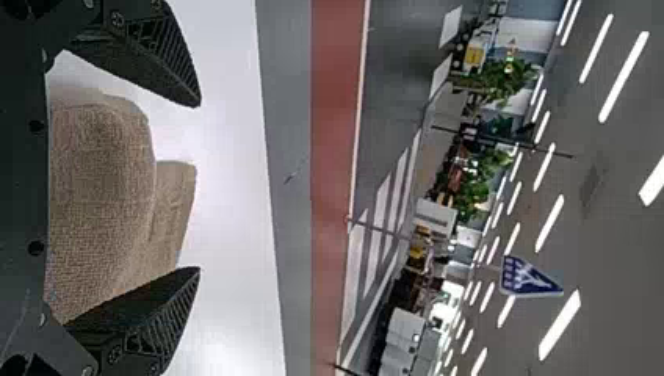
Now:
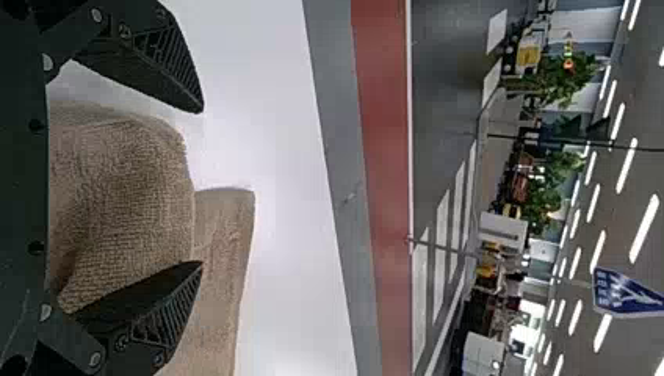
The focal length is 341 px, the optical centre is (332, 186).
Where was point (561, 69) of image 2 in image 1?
[502, 73]
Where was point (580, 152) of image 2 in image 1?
[509, 151]
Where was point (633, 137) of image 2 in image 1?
[552, 142]
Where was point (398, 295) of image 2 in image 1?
[333, 271]
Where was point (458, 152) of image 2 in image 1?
[402, 139]
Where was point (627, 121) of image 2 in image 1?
[549, 127]
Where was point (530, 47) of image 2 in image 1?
[477, 48]
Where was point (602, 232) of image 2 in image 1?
[517, 224]
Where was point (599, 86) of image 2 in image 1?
[531, 93]
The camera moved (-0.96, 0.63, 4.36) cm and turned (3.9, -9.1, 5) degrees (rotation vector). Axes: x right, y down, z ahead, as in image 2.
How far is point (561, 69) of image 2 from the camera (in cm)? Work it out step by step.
Same point in image 1: (502, 73)
Lens distortion: small
With the camera's turn undone = (502, 73) rotated by (-3.9, 9.1, -5) degrees = (560, 71)
Shift in y = 71 - 69 = 2 px, too small to triangulate
Depth by eye ≈ 745.8 cm
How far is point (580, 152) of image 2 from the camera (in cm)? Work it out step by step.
Same point in image 1: (509, 151)
Lens distortion: small
With the camera's turn undone = (509, 151) rotated by (-3.9, 9.1, -5) degrees = (580, 153)
Shift in y = 153 - 152 = 1 px, too small to triangulate
Depth by eye ≈ 1195.3 cm
